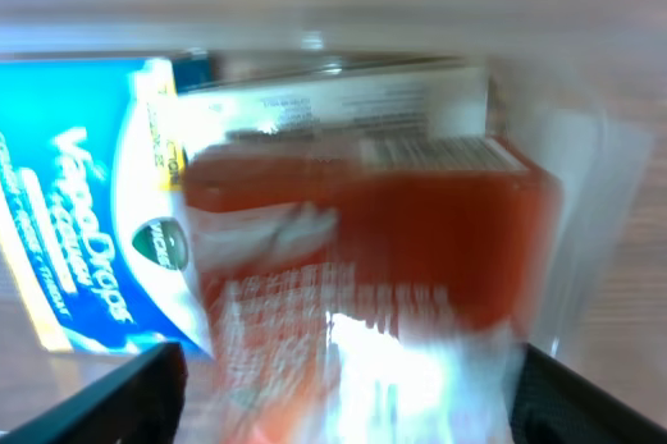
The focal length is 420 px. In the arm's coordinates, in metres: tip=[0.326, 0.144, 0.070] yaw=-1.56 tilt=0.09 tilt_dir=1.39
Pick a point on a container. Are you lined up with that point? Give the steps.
Container: at (618, 71)
Going straight down, the gripper lands at: (340, 341)
Error right in the picture ≈ 0.087 m
Error up in the picture ≈ 0.059 m
Picture right, in the arm's axes = (cos(yaw), sin(yaw)) = (cos(-1.56), sin(-1.56)) = (0.011, -1.000)
Picture up, in the arm's axes = (-sin(yaw), cos(yaw)) = (1.000, 0.011)
Move = error right * picture right + error up * picture up = 0.087 * (0.011, -1.000) + 0.059 * (1.000, 0.011) = (0.060, -0.086) m
Target = tip + move = (0.326, 0.144) + (0.060, -0.086) = (0.386, 0.058) m
Distance to move = sqrt(0.060^2 + (-0.086)^2) = 0.105 m
Lined up (within 0.02 m)? 0.105 >= 0.02, so no
